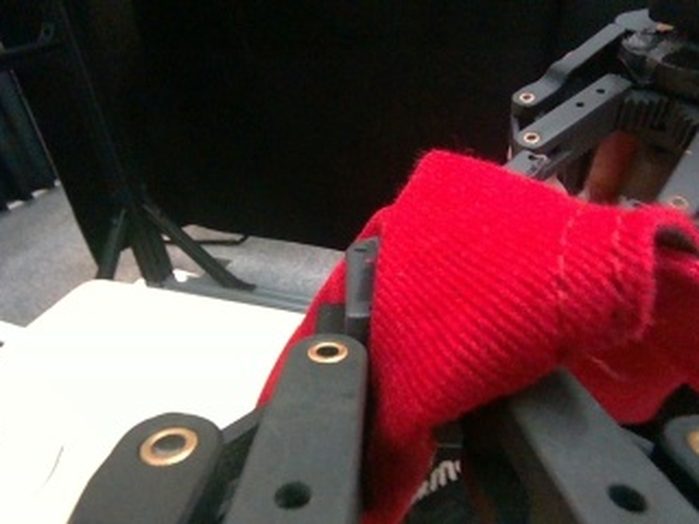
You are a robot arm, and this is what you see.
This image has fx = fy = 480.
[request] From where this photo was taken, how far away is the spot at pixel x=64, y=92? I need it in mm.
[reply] Roughly 1265 mm from the viewpoint.
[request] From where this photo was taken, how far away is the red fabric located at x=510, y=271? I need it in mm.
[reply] Roughly 66 mm from the viewpoint.
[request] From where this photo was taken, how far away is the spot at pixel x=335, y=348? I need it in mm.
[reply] Roughly 79 mm from the viewpoint.
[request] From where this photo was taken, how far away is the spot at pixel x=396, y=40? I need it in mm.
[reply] Roughly 1109 mm from the viewpoint.
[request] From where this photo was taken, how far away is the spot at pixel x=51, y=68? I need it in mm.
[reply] Roughly 1226 mm from the viewpoint.
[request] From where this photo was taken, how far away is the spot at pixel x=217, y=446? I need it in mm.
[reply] Roughly 61 mm from the viewpoint.
